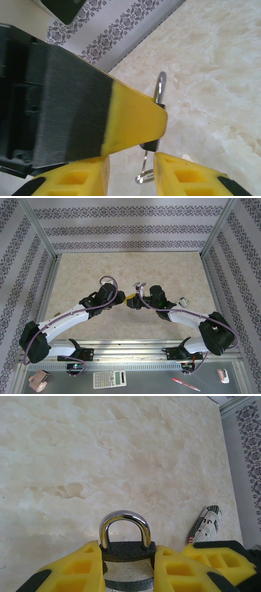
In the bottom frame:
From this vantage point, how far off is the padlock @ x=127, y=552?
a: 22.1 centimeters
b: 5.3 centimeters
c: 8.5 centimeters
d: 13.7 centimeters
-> c: 8.5 centimeters
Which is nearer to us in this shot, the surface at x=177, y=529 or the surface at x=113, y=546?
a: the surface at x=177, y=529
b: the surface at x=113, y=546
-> b: the surface at x=113, y=546
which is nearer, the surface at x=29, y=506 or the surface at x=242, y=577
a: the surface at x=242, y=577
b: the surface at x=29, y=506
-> a: the surface at x=242, y=577
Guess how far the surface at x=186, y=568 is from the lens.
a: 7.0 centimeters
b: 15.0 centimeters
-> a: 7.0 centimeters
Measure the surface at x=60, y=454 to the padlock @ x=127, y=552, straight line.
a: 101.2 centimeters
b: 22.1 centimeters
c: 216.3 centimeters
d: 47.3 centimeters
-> b: 22.1 centimeters
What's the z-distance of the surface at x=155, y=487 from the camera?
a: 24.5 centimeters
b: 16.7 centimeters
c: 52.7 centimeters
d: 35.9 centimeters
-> d: 35.9 centimeters
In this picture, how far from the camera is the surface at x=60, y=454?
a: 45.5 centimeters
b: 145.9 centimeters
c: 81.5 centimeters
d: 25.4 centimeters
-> d: 25.4 centimeters
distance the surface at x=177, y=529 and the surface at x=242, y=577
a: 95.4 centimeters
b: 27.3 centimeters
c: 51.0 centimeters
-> b: 27.3 centimeters
